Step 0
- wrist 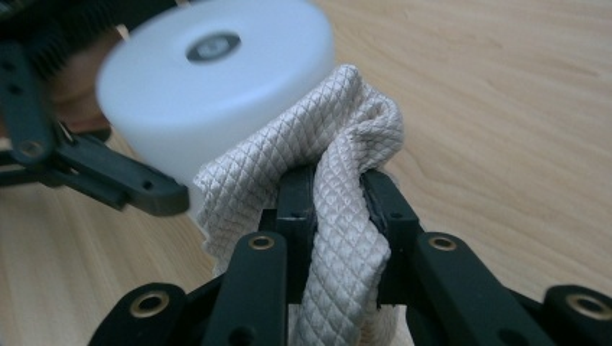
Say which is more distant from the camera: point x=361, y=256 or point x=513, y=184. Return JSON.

{"estimate": "point x=513, y=184"}

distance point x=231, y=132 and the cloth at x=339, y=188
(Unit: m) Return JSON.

{"estimate_m": 0.034}

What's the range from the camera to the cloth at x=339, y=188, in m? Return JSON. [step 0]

{"estimate_m": 0.083}

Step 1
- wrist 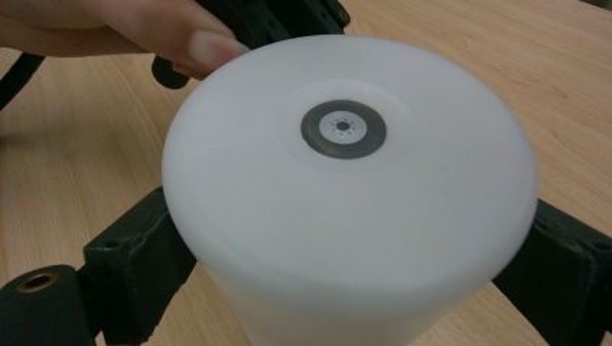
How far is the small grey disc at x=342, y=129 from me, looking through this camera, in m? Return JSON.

{"estimate_m": 0.064}

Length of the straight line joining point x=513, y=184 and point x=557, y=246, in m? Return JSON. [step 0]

{"estimate_m": 0.042}

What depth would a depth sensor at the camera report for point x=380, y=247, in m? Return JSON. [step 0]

{"estimate_m": 0.070}

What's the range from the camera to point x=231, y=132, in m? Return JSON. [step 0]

{"estimate_m": 0.088}

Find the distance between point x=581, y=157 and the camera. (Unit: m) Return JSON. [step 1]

{"estimate_m": 0.219}

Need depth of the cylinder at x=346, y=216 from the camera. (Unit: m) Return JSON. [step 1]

{"estimate_m": 0.051}

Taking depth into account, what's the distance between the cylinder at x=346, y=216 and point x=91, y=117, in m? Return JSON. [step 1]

{"estimate_m": 0.282}

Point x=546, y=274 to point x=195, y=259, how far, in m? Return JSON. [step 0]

{"estimate_m": 0.192}

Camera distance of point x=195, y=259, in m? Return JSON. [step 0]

{"estimate_m": 0.193}

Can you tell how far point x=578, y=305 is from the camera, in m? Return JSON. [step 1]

{"estimate_m": 0.060}

